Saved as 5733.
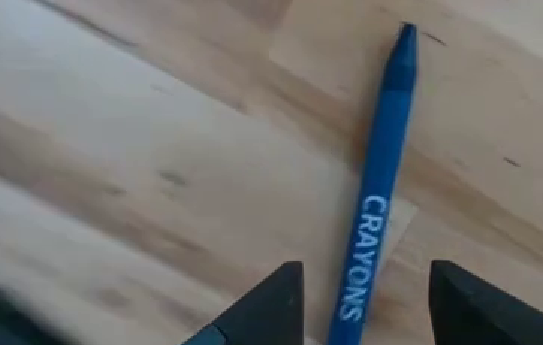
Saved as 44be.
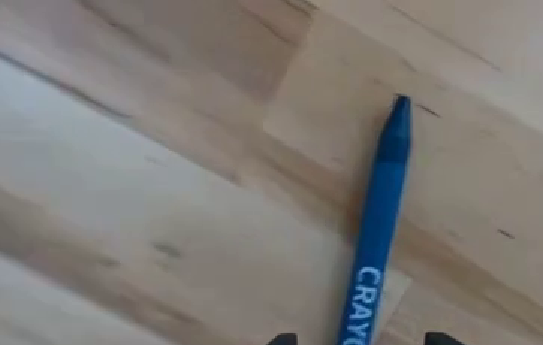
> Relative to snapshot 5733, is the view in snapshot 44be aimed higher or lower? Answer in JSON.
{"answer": "higher"}
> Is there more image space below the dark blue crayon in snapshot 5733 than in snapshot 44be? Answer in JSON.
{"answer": "yes"}
